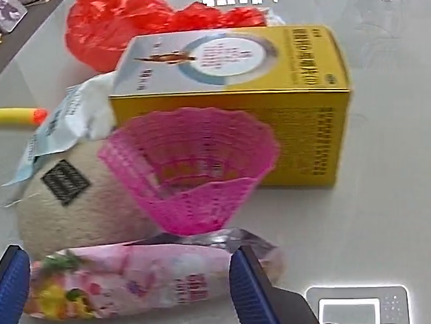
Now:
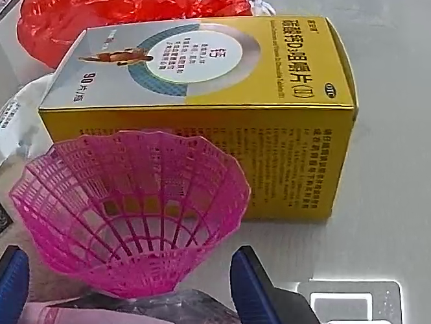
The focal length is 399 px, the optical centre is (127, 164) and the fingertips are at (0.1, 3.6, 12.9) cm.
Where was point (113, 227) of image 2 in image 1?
[173, 184]
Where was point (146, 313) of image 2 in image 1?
[204, 246]
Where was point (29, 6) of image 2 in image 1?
[76, 18]
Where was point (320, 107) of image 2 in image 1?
[324, 91]
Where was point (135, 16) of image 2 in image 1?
[169, 27]
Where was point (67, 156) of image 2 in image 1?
[138, 129]
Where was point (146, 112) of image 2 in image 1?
[195, 97]
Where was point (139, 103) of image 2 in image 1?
[190, 90]
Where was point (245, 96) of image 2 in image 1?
[268, 84]
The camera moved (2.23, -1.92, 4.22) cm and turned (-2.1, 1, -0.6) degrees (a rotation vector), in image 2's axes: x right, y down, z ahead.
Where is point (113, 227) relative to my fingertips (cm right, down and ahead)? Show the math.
Match in image 1: (173, 184)
Lens distortion: small
Corrected for the turn = (173, 184) rotated by (2.1, -1, 0.6) degrees = (166, 170)
Parallax in y = 170 − 227 = -57 px
Pixels from centre = 170 − 164 = 6 px
Depth = (focal length × move down − pixels from centre × move ahead) ÷ parallax = (399 × (-1.92) − 6 × 4.22) ÷ (-57) = (-766.08 − 25.32) ÷ (-57) = -791.4 ÷ (-57) = 13.9 cm
Right of the camera = (x − centre x) × depth ÷ focal length = (113 − 127) × 13.9 ÷ 399 = -0.5 cm
Down from the camera = (y − centre y) × depth ÷ focal length = (227 − 164) × 13.9 ÷ 399 = 2.2 cm
From the fingertips = (right, down, depth) − fingertips = (-0.5, 2.2, 13.9) − (0.1, 3.6, 12.9) = (-0.6, -1.4, 1.0) cm
Would closing now pinch that exact spot? maybe
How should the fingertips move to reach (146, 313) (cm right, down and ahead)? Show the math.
Match in image 1: (204, 246)
Lens distortion: small
Corrected for the turn = (204, 246) rotated by (2.1, -1, 0.6) degrees = (196, 231)
Parallax in y = 231 − 313 = -82 px
Pixels from centre = 231 − 164 = 67 px
Depth = (focal length × move down − pixels from centre × move ahead) ÷ parallax = (399 × (-1.92) − 67 × 4.22) ÷ (-82) = (-766.08 − 282.74) ÷ (-82) = -1048.82 ÷ (-82) = 12.8 cm
Right of the camera ≈ 0.6 cm
Down from the camera ≈ 5.0 cm
From the fingertips = (right, down, depth) − fingertips = (0.6, 5.0, 12.8) − (0.1, 3.6, 12.9) = (0.5, 1.4, -0.1) cm
Would closing now pinch that exact spot? maybe
